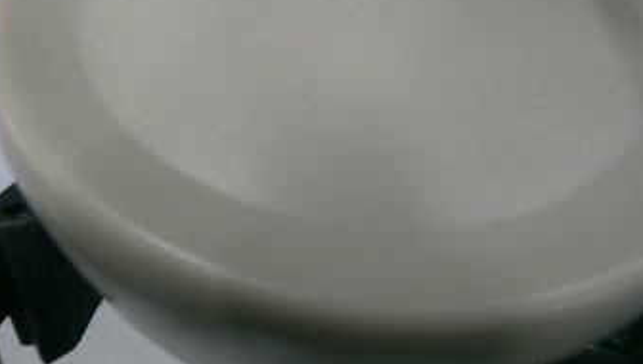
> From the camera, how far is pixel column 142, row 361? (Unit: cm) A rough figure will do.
17 cm
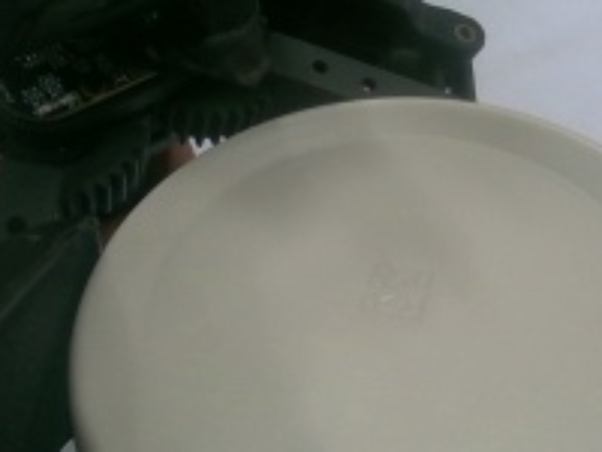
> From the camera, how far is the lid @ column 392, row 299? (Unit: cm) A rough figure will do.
7 cm
